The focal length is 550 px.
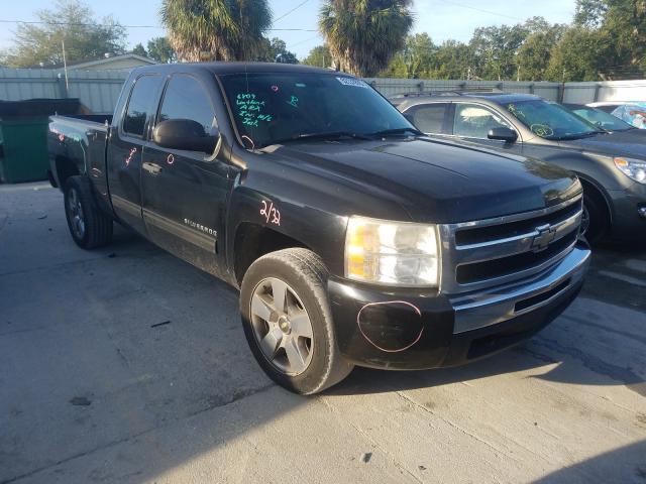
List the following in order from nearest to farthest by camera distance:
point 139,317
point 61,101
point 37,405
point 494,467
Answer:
point 494,467
point 37,405
point 139,317
point 61,101

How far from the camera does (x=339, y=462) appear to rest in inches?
102

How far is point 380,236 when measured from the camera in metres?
2.58

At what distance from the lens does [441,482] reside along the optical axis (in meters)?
2.46

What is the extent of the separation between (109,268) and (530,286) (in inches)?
163

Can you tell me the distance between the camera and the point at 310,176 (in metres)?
2.94

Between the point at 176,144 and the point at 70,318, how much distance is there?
1.76 meters

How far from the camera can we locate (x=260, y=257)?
317 cm

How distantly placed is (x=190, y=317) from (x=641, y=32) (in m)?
43.7

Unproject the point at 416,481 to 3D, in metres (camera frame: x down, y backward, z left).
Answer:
(1.08, -2.46, -0.42)

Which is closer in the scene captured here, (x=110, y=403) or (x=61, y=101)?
(x=110, y=403)

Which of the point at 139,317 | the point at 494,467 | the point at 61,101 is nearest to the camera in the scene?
the point at 494,467

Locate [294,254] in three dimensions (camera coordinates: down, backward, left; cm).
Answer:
(7, -294, 15)

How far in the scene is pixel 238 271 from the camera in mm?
3537

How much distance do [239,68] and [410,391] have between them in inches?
100

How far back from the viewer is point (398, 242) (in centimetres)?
257

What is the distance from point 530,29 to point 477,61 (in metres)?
6.68

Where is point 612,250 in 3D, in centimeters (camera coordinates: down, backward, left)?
(10, -611, -322)

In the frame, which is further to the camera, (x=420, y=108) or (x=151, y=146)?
(x=420, y=108)

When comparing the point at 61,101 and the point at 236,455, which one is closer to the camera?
the point at 236,455

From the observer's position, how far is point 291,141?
3.56 meters

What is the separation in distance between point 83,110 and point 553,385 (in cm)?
1216

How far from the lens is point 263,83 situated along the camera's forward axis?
389 centimetres
